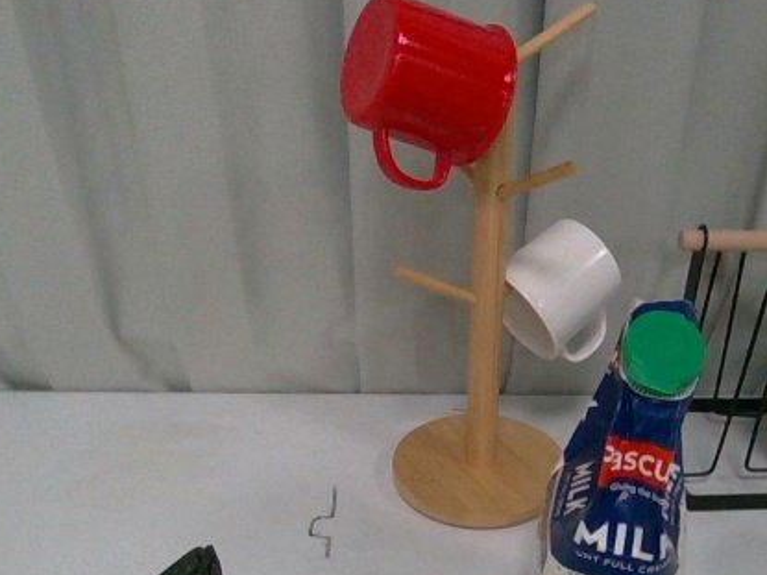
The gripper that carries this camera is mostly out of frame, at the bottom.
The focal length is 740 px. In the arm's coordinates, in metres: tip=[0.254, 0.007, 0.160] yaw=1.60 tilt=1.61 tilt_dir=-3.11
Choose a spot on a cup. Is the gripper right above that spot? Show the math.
Cup: pixel (564, 276)
Where the gripper would land: below the image
Offset right in the image: about 0.070 m
Offset up in the image: about 0.368 m
Image right, in the arm's axes = (cos(yaw), sin(yaw)) = (cos(1.60), sin(1.60)) = (-0.029, 1.000)
Image up, in the arm's axes = (-sin(yaw), cos(yaw)) = (-1.000, -0.029)
Move = offset right * image right + offset up * image up = 0.070 * (-0.029, 1.000) + 0.368 * (-1.000, -0.029) = (-0.370, 0.059) m
Goal = tip + move = (0.254, 0.007) + (-0.370, 0.059) = (-0.116, 0.066) m
Length of the move = sqrt((-0.370)^2 + 0.059^2) = 0.375 m
Lined up (within 0.02 m)? 0.375 >= 0.02, so no
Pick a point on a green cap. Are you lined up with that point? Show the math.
Green cap: pixel (662, 350)
Where the gripper would land: below the image
Offset right in the image: about 0.072 m
Offset up in the image: about 0.167 m
Image right, in the arm's axes = (cos(yaw), sin(yaw)) = (cos(1.60), sin(1.60)) = (-0.029, 1.000)
Image up, in the arm's axes = (-sin(yaw), cos(yaw)) = (-1.000, -0.029)
Move = offset right * image right + offset up * image up = 0.072 * (-0.029, 1.000) + 0.167 * (-1.000, -0.029) = (-0.169, 0.067) m
Goal = tip + move = (0.254, 0.007) + (-0.169, 0.067) = (0.085, 0.074) m
Length of the move = sqrt((-0.169)^2 + 0.067^2) = 0.182 m
Lined up (within 0.02 m)? 0.182 >= 0.02, so no
